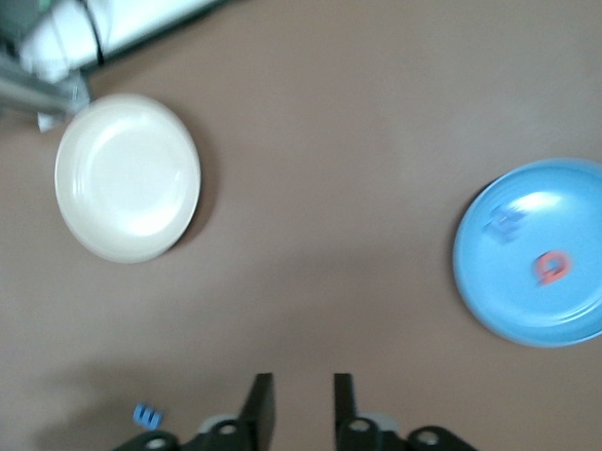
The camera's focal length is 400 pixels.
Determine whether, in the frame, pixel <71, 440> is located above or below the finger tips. below
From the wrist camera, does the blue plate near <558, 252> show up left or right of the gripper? right
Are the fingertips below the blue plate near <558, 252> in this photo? yes
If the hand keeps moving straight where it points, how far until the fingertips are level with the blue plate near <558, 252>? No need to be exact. ~27 cm
